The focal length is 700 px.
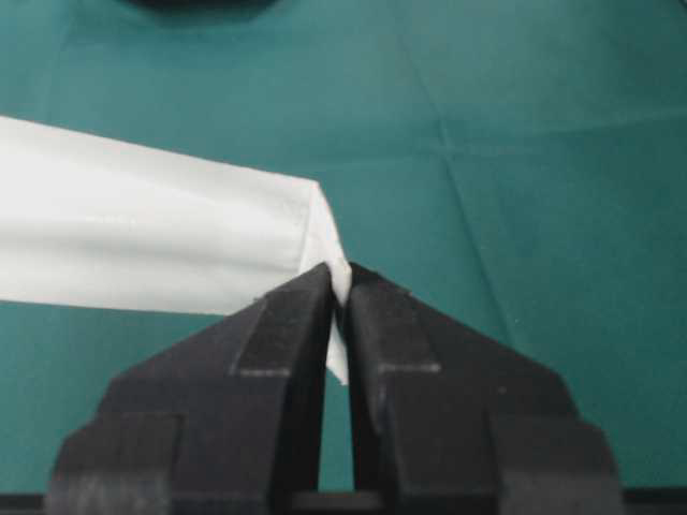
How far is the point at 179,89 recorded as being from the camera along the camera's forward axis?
0.43 metres

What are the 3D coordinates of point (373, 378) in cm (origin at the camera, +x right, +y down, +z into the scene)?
(0.4, 1.4, 8.9)

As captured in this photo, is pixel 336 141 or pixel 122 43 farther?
pixel 122 43

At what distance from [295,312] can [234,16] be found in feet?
1.37

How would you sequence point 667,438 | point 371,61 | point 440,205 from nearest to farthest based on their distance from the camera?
1. point 667,438
2. point 440,205
3. point 371,61

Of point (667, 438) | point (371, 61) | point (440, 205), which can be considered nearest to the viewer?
point (667, 438)

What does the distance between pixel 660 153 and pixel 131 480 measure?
39.7 cm

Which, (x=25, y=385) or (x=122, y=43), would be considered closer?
(x=25, y=385)

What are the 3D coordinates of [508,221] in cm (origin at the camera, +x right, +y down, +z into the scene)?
(8.8, -2.4, 36.4)

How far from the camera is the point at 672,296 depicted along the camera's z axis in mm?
334

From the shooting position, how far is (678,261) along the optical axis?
34.7 cm

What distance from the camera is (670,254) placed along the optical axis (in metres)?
0.35

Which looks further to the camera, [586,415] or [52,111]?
[52,111]

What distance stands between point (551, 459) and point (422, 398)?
0.057 ft

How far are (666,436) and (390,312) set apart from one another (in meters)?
0.23

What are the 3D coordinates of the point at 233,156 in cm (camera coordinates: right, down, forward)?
(-6.0, -6.3, 39.5)

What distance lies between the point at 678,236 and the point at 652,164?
0.05 metres

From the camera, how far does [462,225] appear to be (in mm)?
362

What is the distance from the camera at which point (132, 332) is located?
1.040ft

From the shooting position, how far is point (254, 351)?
0.10 meters

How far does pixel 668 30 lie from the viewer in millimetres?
476

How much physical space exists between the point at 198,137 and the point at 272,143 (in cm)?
4.4

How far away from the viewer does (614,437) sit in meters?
0.29
